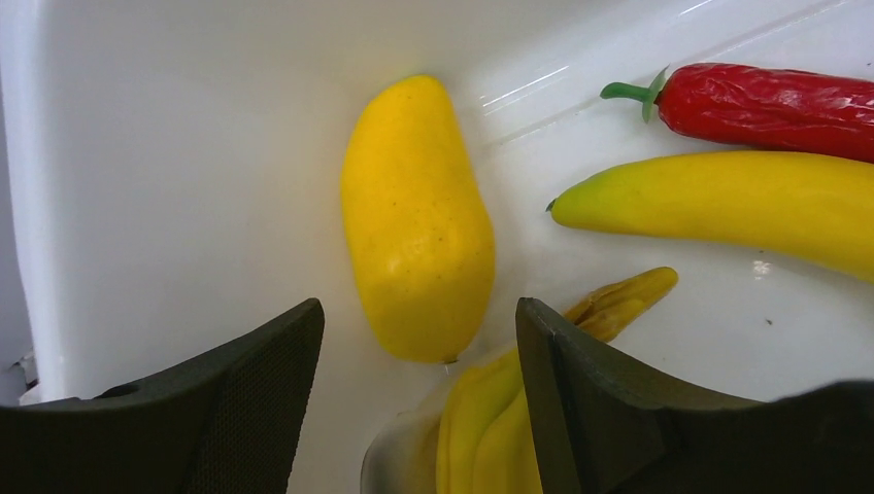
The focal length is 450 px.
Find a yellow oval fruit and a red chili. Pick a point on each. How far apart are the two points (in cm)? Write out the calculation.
Yellow oval fruit: at (419, 236), depth ≈ 16.8 cm
Red chili: at (791, 110), depth ≈ 13.7 cm
Offset in the image plane ≈ 12.2 cm
Depth offset = 16.8 − 13.7 = 3.1 cm
Straight-line distance = √(offset in the image plane² + depth offset²) = √(12.2² + 3.1²) = 12.6 cm
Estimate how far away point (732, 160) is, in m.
0.139
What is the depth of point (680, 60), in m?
0.172
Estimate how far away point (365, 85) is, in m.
0.182
